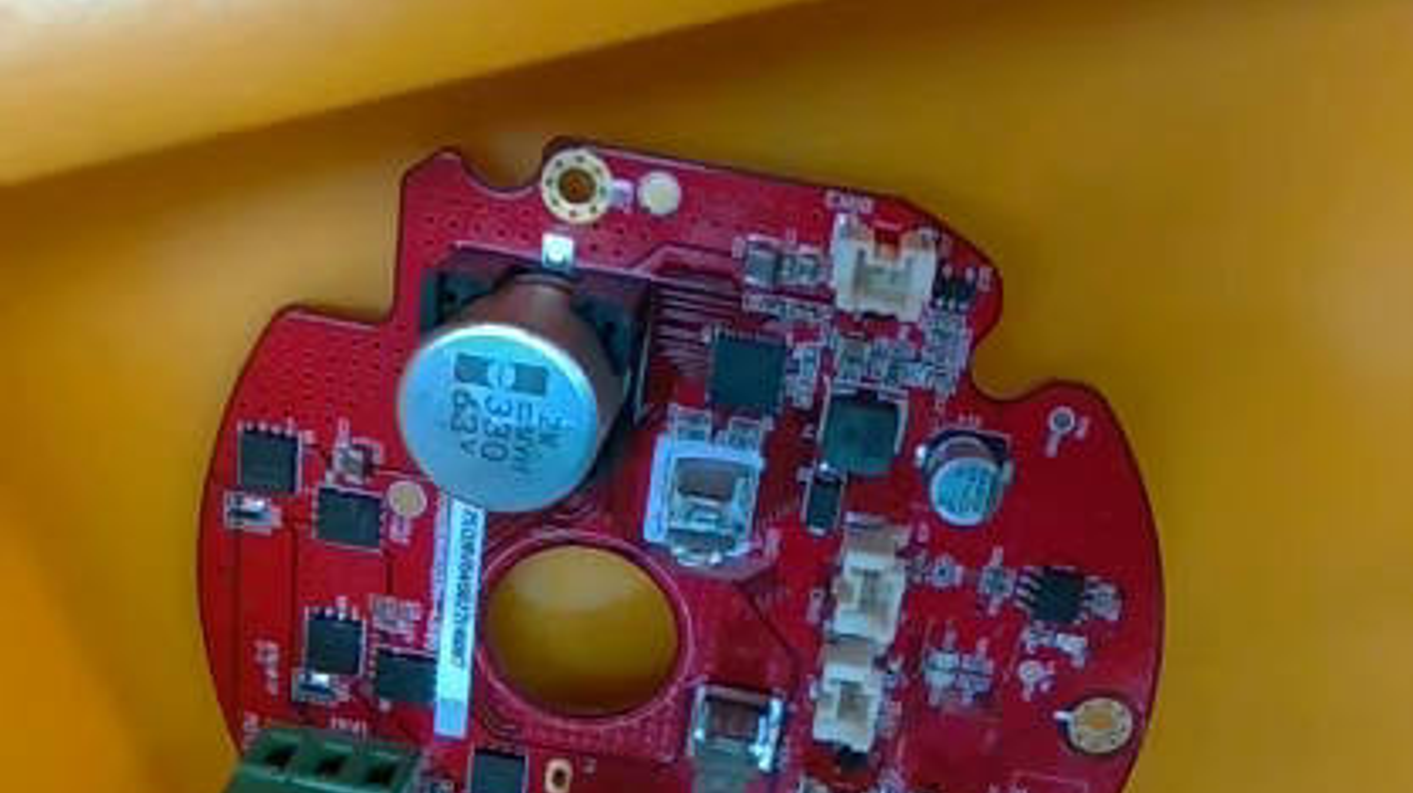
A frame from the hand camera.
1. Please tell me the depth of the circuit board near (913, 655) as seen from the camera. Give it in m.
The depth is 0.124 meters.
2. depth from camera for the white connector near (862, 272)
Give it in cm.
Close to 10.6 centimeters.
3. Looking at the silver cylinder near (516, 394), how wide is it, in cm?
About 1.7 centimeters, judging by the image.
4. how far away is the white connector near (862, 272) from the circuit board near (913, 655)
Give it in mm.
39 millimeters or so.
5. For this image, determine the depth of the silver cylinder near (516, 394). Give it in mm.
101 millimeters.
